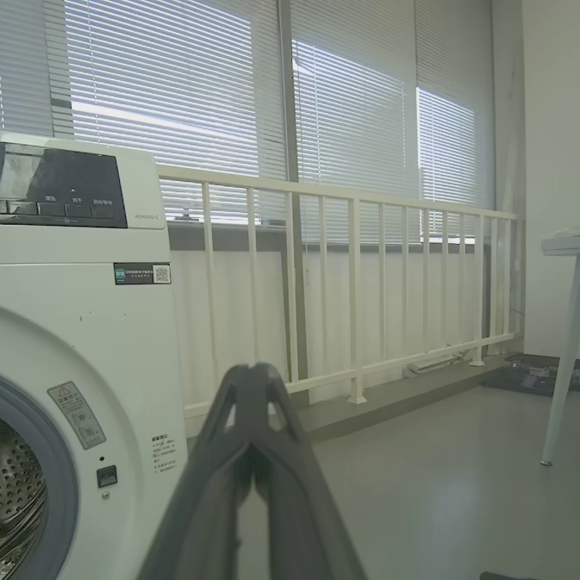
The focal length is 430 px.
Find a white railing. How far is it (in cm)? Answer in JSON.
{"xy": [472, 304], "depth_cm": 206.6}
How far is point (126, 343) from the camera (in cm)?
46.1
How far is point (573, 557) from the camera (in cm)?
90.0
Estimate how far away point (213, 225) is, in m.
1.396
